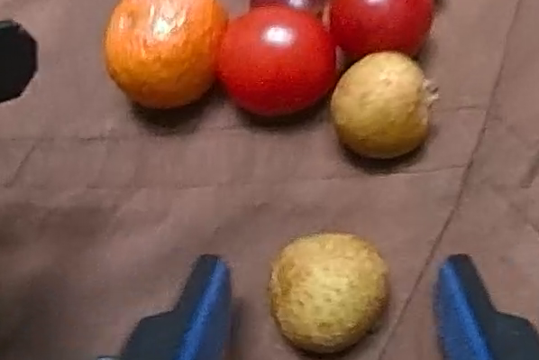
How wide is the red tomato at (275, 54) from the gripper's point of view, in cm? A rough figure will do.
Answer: 3
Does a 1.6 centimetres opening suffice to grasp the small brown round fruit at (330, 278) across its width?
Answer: No.
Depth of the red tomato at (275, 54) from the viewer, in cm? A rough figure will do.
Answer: 15
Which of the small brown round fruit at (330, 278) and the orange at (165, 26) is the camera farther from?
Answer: orange
